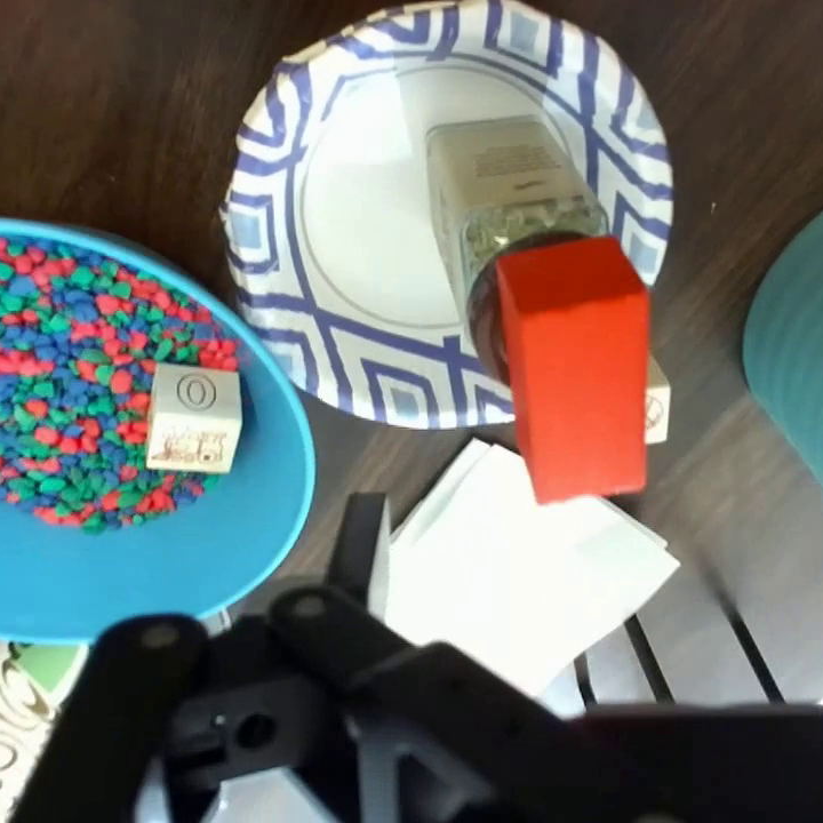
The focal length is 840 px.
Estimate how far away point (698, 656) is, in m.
0.528
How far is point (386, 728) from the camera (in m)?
0.091
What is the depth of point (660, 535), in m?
0.454
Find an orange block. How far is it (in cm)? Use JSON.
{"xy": [574, 293], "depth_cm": 19.2}
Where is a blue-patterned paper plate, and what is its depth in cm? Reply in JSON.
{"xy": [437, 64], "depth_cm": 26.8}
